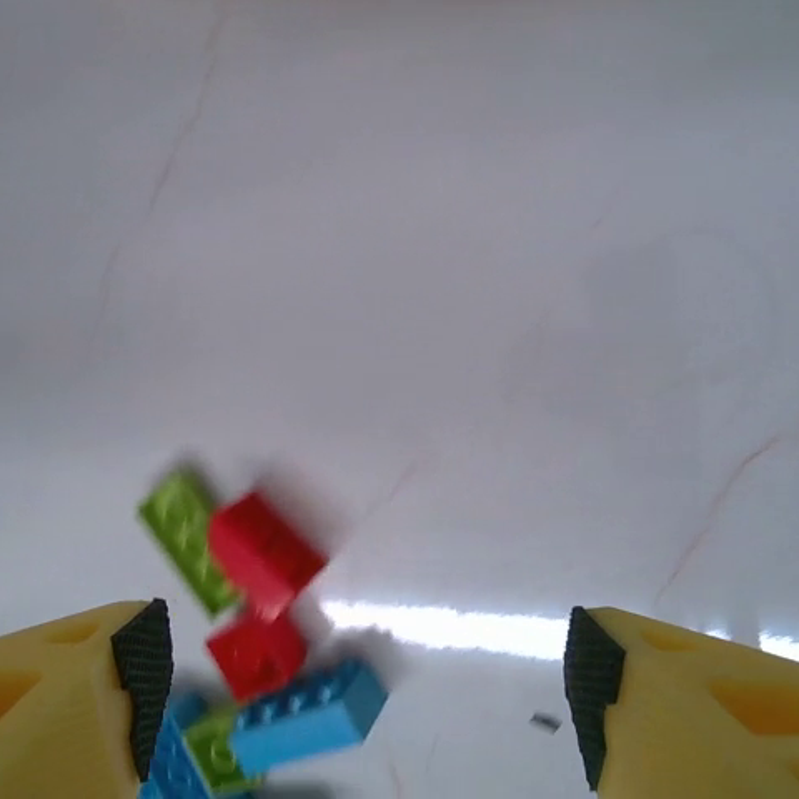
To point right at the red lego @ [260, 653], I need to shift five centimetres left and fifteen centimetres down.
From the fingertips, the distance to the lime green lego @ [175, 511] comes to twenty-three centimetres.
